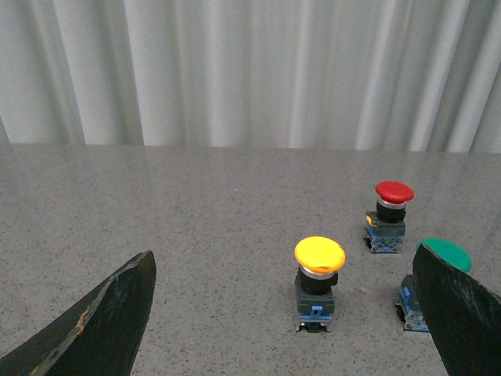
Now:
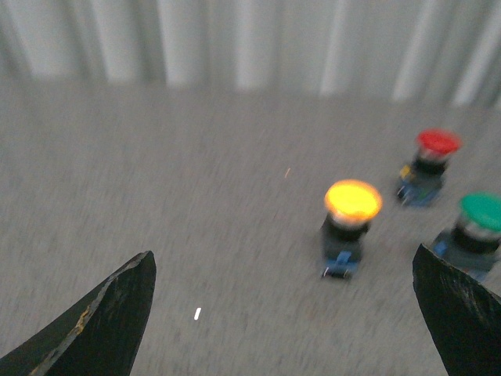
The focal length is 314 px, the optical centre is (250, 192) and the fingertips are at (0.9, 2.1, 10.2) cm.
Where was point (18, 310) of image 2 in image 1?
out of view
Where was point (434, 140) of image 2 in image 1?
[391, 191]
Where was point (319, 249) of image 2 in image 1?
[294, 304]
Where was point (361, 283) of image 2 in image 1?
[336, 336]
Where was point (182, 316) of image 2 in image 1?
out of view
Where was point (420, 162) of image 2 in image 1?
[381, 212]
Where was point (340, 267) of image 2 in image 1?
[314, 321]
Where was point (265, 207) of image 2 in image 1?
[241, 265]
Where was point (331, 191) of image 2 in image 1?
[298, 248]
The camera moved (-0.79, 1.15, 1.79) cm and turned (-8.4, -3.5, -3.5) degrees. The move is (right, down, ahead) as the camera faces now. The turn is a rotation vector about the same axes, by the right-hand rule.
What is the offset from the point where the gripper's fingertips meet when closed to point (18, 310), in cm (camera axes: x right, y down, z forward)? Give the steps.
Same point in image 1: out of view, so can't triangulate
Estimated depth ≈ 23.4 cm
Right of the camera ≈ -17.5 cm
Down from the camera ≈ 8.9 cm
Offset = (right, down, depth) − fingertips = (-17.5, 8.9, 23.4) − (0.9, 2.1, 10.2) = (-18.4, 6.8, 13.2) cm
If I closed now, would that point be between the fingertips? no
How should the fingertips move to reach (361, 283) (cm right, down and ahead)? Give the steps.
Same point in image 1: (336, 336)
Lens distortion: small
With the camera's turn undone = (336, 336) rotated by (8.4, 3.5, 3.5) degrees = (344, 291)
Disparity in x = 344 − 361 = -17 px
Pixels from centre = 344 − 250 = 94 px
Depth = (focal length × move right − pixels from centre × move ahead) ÷ disparity = (314 × (-0.79) − 94 × 1.79) ÷ (-17) = (-248.06 − 168.26) ÷ (-17) = -416.32 ÷ (-17) = 24.5 cm
Right of the camera = (x − centre x) × depth ÷ focal length = (361 − 250) × 24.5 ÷ 314 = 8.7 cm
Down from the camera = (y − centre y) × depth ÷ focal length = (283 − 192) × 24.5 ÷ 314 = 7.1 cm
Offset = (right, down, depth) − fingertips = (8.7, 7.1, 24.5) − (0.9, 2.1, 10.2) = (7.8, 5.0, 14.3) cm
If I closed now, would that point be between the fingertips? no
